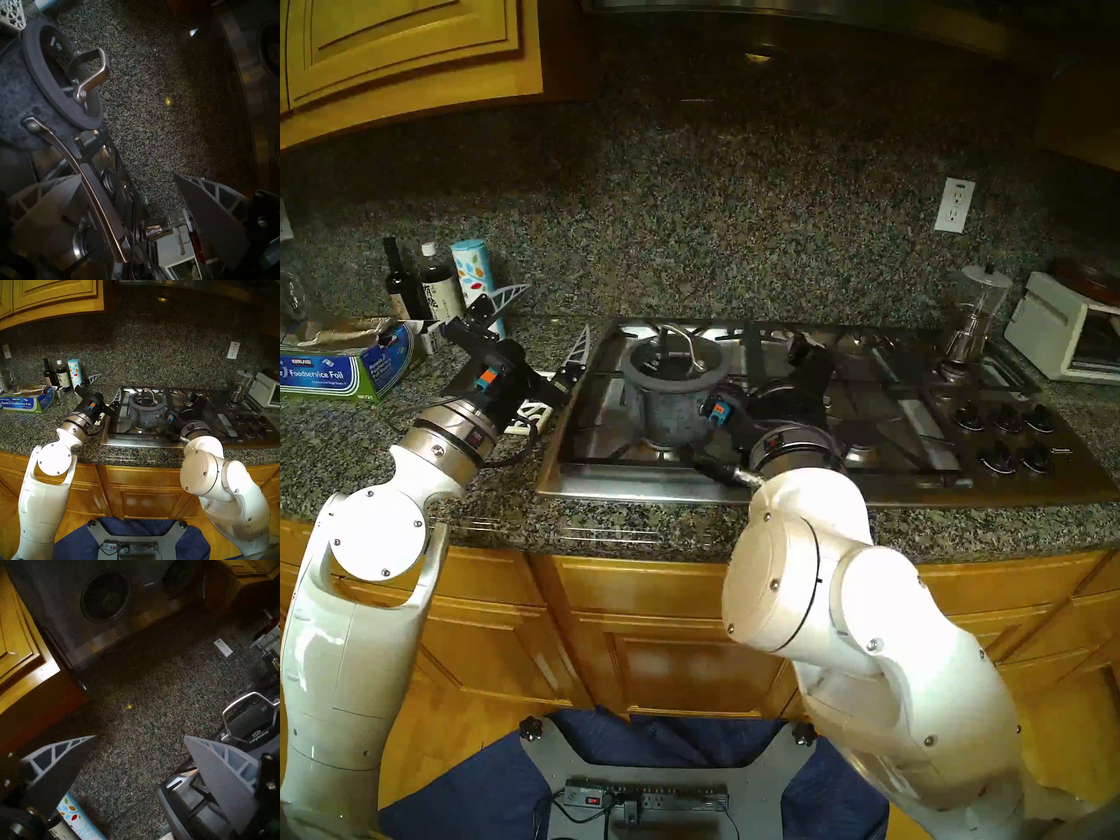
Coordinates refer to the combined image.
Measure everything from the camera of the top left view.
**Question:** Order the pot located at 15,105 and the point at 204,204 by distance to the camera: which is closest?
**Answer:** The point at 204,204 is the nearer one.

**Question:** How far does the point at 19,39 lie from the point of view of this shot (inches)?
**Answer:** Looks like 3.4 inches.

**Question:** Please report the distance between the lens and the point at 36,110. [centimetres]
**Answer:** Roughly 11.2 centimetres from the viewpoint.

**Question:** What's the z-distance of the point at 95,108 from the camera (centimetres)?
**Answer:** Close to 19.8 centimetres.

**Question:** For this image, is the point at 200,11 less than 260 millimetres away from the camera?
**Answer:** no

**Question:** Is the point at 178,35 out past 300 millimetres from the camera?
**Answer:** yes

